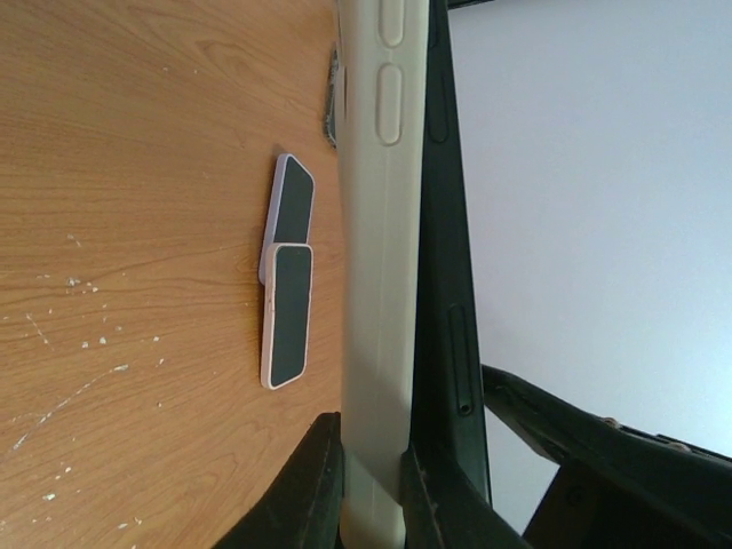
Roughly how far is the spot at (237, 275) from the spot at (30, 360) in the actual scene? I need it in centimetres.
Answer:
19.7
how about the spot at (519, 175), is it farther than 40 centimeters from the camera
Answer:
yep
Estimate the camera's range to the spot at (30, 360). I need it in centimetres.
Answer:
24.5
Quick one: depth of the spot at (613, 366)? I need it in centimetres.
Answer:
66.3
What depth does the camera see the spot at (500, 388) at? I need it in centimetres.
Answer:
11.0
